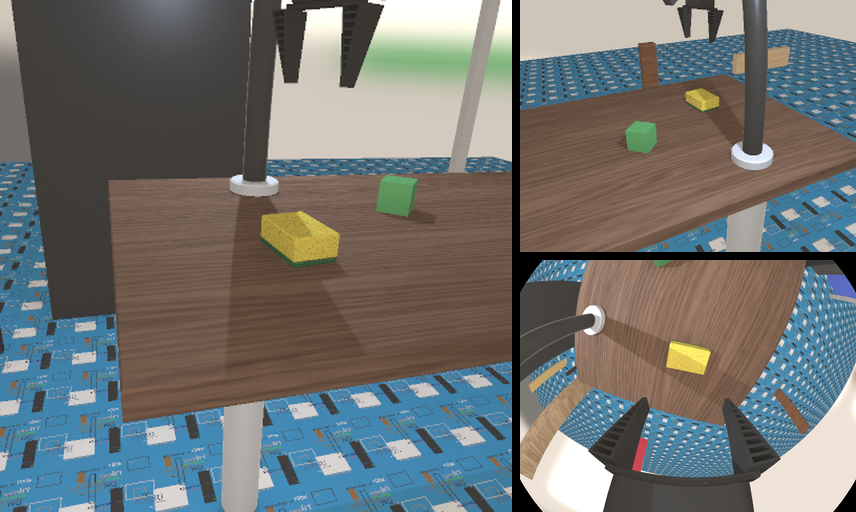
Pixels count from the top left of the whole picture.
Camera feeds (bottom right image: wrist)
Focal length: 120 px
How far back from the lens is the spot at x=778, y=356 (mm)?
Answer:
Estimated at 1069 mm.
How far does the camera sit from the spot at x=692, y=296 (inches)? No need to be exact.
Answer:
About 9 in from the camera.
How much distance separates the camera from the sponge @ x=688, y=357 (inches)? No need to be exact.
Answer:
11 in from the camera.
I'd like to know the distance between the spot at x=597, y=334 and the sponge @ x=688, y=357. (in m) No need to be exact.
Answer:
It comes to 0.29 m.
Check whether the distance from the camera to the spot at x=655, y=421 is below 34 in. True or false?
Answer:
false
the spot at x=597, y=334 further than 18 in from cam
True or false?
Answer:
false
